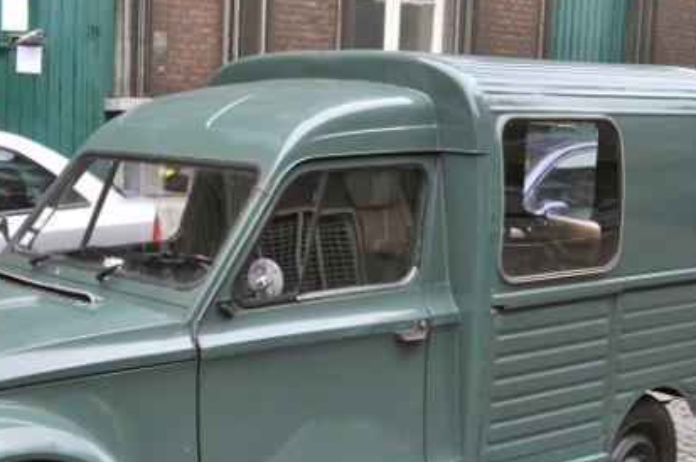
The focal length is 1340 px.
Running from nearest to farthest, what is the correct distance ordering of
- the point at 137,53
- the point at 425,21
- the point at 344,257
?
the point at 344,257, the point at 137,53, the point at 425,21

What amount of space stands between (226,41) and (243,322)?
31.0ft

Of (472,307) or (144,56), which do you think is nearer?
(472,307)

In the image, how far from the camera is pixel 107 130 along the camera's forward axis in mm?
5399

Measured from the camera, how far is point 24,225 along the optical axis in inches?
210

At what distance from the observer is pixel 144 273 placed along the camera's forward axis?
15.1ft

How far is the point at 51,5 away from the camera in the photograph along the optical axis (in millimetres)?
12609

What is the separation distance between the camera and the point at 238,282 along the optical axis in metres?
4.44

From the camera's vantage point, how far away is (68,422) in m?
3.96

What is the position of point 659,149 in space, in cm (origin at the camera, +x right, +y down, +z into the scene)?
(126, -33, 575)

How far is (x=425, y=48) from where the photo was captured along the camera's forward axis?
15.7m

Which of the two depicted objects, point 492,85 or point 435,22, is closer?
point 492,85

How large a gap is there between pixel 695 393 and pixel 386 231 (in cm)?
195

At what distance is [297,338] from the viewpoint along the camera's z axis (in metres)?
4.51

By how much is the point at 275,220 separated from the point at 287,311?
1.02 feet

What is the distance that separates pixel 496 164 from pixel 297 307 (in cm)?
96

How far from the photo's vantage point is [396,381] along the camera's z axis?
4.82 m

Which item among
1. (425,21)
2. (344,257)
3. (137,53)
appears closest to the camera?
(344,257)

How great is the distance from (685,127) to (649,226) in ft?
1.55

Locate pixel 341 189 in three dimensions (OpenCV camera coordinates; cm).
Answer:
(-3, -14, 478)

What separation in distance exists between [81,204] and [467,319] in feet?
5.15

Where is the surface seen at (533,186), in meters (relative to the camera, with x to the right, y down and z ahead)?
(0.69, -0.16, 5.22)

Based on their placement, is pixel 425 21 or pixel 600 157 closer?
pixel 600 157
